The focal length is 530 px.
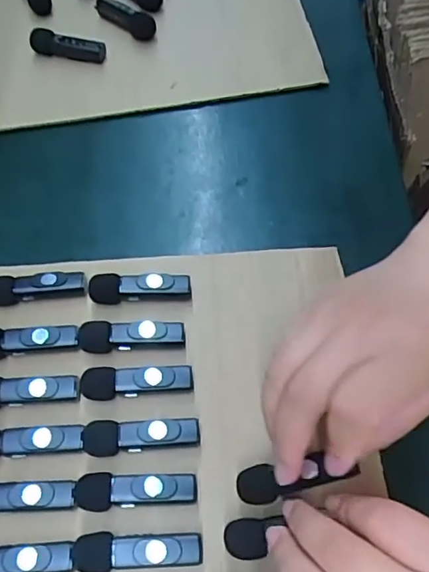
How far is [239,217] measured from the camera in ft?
1.237

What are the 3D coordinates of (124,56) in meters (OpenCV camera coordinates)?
(-0.078, -0.196, 0.462)

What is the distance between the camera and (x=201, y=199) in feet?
1.269

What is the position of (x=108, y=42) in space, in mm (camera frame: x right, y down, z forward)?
(-91, -206, 458)

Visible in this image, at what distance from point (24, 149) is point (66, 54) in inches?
4.16

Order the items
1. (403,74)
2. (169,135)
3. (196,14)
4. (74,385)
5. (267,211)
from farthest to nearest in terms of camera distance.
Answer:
(403,74), (196,14), (169,135), (267,211), (74,385)

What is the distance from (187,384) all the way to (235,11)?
14.65 inches

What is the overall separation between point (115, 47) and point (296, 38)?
15.4 cm

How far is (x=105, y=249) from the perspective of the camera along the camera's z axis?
1.191ft

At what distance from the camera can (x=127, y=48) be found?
1.531ft

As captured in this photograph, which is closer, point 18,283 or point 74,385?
point 74,385

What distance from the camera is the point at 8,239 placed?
1.194 ft

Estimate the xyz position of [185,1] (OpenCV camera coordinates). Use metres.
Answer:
(-0.027, -0.265, 0.508)

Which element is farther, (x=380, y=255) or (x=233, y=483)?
(x=380, y=255)

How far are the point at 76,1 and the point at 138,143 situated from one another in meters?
0.180

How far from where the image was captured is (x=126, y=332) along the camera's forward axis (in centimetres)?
31.5

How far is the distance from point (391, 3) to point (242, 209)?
437 millimetres

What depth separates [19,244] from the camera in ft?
1.187

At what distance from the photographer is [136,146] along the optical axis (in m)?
0.413

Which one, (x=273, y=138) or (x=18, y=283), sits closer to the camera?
(x=18, y=283)

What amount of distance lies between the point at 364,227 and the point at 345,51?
0.189 m

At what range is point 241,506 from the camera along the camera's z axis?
0.889 ft

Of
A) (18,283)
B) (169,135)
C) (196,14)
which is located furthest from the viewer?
(196,14)
